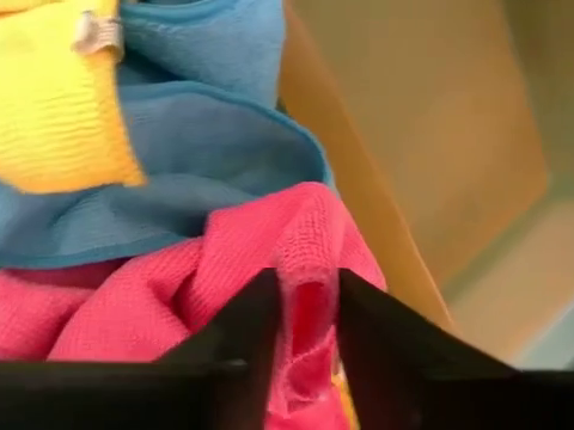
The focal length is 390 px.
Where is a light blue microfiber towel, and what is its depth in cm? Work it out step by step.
Position in the image: (211, 40)
Edges: (141, 53), (281, 53)
Size in the image = 281 − 141 = 140 px
Real size ≈ 5.3 cm
Distance = focal length × real size ÷ size in the image = 390 × 5.3 ÷ 140 = 14.8 cm
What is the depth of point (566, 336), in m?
0.37
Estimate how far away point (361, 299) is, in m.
0.08
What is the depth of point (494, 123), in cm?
28.2
